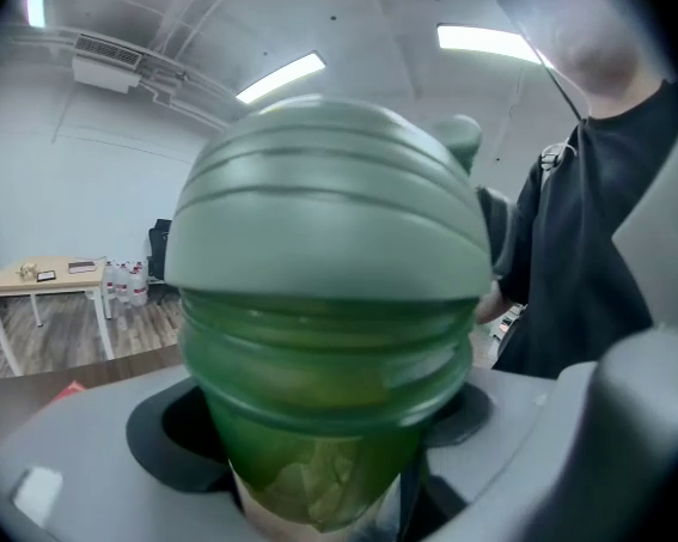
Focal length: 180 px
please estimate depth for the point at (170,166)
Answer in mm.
1894 millimetres.

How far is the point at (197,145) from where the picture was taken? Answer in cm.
Around 213.6 centimetres.

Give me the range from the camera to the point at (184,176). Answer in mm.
About 2154 millimetres from the camera.

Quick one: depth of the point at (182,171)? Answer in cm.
Around 208.9 centimetres.

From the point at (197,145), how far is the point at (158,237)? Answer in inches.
About 67.0 inches apart.

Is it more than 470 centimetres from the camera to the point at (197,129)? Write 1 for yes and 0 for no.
0

